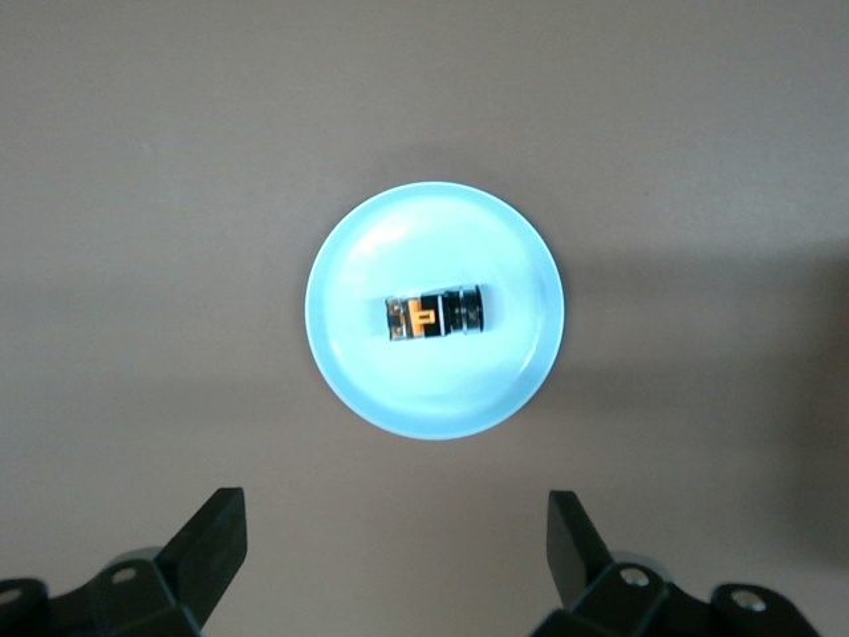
Operator: From this photo, how wide is the blue plate? Answer in a sentence.
Robot: It measures about 0.186 metres.
Operator: i need the depth for the blue plate
Answer in a sentence.
Robot: I'd say 0.373 metres.
